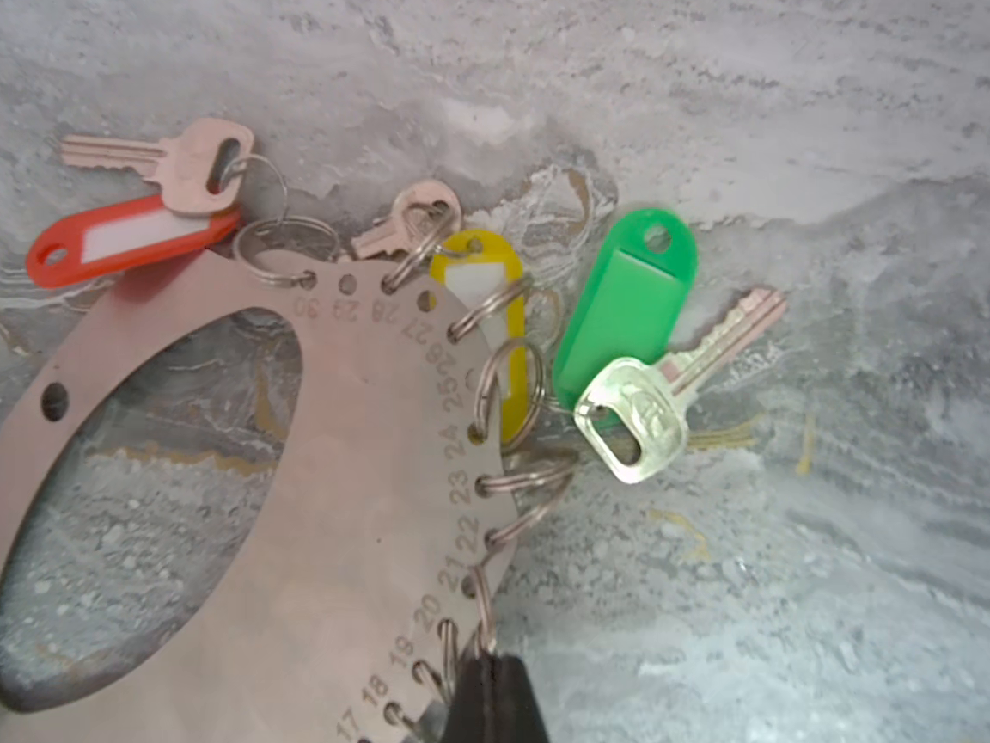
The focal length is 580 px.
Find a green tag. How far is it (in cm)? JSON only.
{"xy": [643, 273], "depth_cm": 13.3}
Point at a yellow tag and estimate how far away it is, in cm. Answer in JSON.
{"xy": [477, 267], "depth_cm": 13.6}
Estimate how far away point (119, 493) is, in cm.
14.6
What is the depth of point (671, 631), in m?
0.131
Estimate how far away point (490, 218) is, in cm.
13.9
